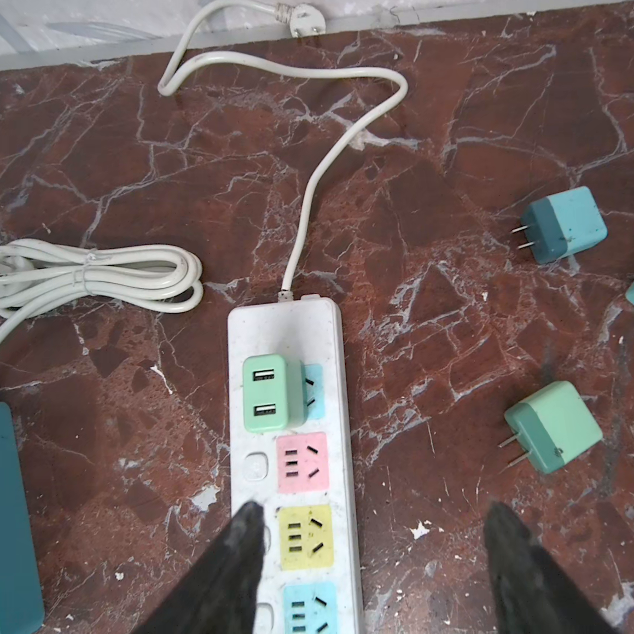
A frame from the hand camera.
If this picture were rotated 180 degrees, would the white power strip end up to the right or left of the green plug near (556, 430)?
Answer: Right.
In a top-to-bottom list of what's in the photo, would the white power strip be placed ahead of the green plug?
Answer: No.
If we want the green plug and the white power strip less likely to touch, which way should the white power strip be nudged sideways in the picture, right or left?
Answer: Left.
